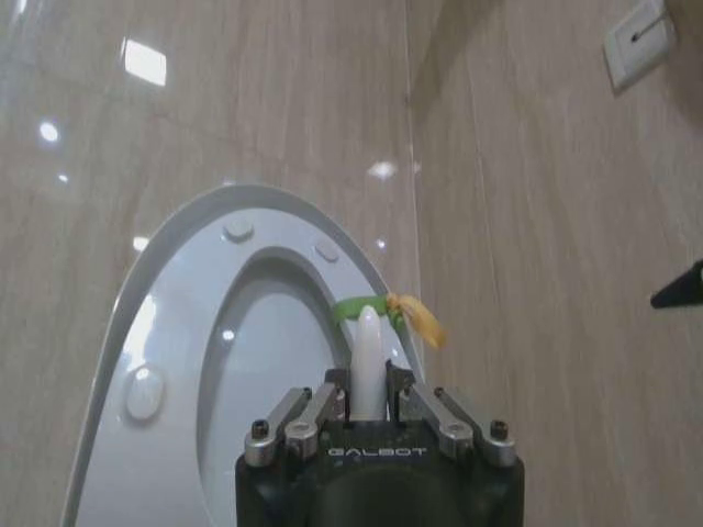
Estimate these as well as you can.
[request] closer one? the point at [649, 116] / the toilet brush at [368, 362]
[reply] the toilet brush at [368, 362]
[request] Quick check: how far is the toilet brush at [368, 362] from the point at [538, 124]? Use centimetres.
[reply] 72.5 cm
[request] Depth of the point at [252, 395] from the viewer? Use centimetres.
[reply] 45.2 cm
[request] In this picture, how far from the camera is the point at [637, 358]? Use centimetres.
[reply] 53.0 cm
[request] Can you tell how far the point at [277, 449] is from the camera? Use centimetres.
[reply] 12.6 cm
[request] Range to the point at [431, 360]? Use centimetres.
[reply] 94.3 cm
